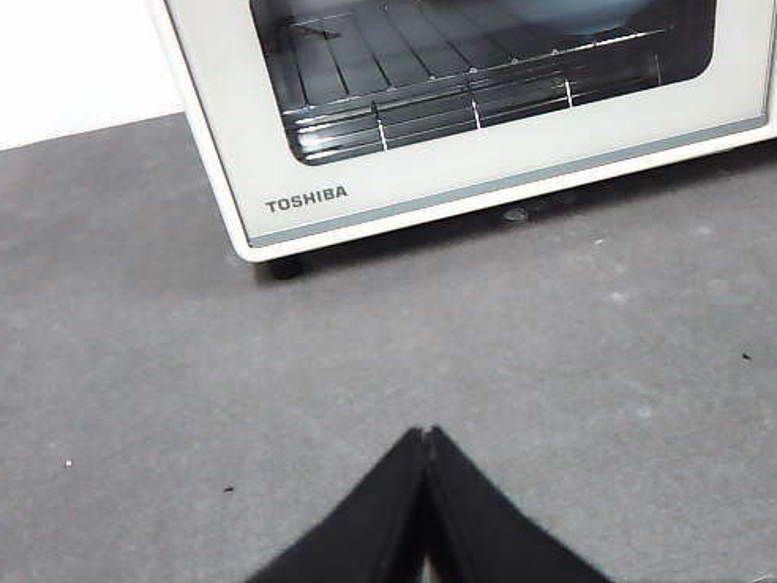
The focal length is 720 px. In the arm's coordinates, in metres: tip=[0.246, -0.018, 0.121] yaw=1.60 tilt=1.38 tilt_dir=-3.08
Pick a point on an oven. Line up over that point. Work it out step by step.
Oven: pixel (507, 68)
Where the gripper would land: below the picture
Gap right in the picture ≈ 0.040 m
Gap up in the picture ≈ 0.271 m
Picture right, in the arm's axes = (cos(yaw), sin(yaw)) = (cos(1.60), sin(1.60)) = (-0.029, 1.000)
Picture up, in the arm's axes = (-sin(yaw), cos(yaw)) = (-1.000, -0.029)
Move = gap right · picture right + gap up · picture up = 0.040 · (-0.029, 1.000) + 0.271 · (-1.000, -0.029) = (-0.272, 0.032) m
Goal = tip + move = (0.246, -0.018) + (-0.272, 0.032) = (-0.026, 0.014) m
Length of the move = √((-0.272)² + 0.032²) = 0.274 m
Already lined up (within 0.02 m)? 0.274 ≥ 0.02, so no
